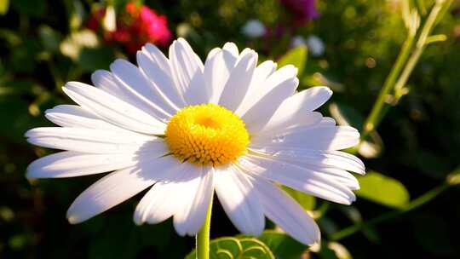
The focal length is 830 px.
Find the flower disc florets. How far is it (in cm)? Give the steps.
Pixel: (206, 135)
Edges: (166, 131), (249, 138)
Size in the image = √((249 − 166)² + (138 − 131)²) = 83 px
True size ≈ 1.8 cm
Distance = focal length × true size / size in the image = 830 × 1.8 / 83 = 18.0 cm
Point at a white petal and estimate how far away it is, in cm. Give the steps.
Pixel: (90, 162)
Edges: (27, 170), (167, 152)
Size in the image = √((167 − 27)² + (170 − 152)²) = 141 px
True size ≈ 2.7 cm
Distance = focal length × true size / size in the image = 830 × 2.7 / 141 = 15.9 cm
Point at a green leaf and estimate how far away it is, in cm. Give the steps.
Pixel: (382, 190)
Edges: (357, 177), (408, 199)
Size in the image = √((408 − 357)² + (199 − 177)²) = 56 px
True size ≈ 1.7 cm
Distance = focal length × true size / size in the image = 830 × 1.7 / 56 = 25.2 cm
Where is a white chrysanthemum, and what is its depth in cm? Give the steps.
Pixel: (199, 141)
Edges: (31, 130), (360, 161)
Size in the image = √((360 − 31)² + (161 − 130)²) = 330 px
True size ≈ 7.1 cm
Distance = focal length × true size / size in the image = 830 × 7.1 / 330 = 17.9 cm
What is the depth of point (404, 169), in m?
0.336
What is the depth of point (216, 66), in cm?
19.8
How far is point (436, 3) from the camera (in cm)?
23.0
